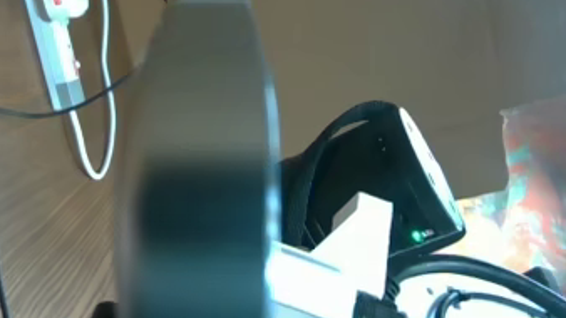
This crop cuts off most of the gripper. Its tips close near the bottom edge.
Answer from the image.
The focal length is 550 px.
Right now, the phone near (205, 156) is 53 mm from the gripper tips.
